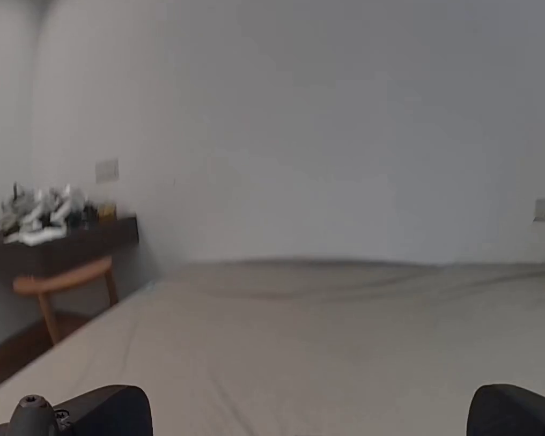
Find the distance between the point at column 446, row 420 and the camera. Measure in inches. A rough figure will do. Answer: 15 in
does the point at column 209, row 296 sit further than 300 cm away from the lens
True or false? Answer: false
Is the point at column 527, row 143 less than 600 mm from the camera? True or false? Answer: false
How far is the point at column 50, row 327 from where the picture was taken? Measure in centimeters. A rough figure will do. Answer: 88 cm
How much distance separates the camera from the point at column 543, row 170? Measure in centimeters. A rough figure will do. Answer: 98 cm
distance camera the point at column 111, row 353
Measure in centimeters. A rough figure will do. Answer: 69 cm
